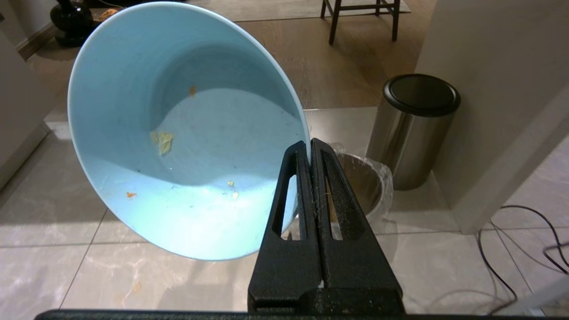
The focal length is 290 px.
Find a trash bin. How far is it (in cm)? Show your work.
Pixel: (419, 103)
Edge pixels: (376, 116), (441, 144)
Size in the image = sqrt((441 - 376)**2 + (144 - 116)**2) = 71 px
Actual size ~ 20.0 cm
Depth = focal length * actual size / size in the image = 290 * 20.0 / 71 = 81.7 cm
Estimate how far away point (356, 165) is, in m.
0.643
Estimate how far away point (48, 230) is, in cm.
89.8
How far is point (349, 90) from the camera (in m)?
1.402
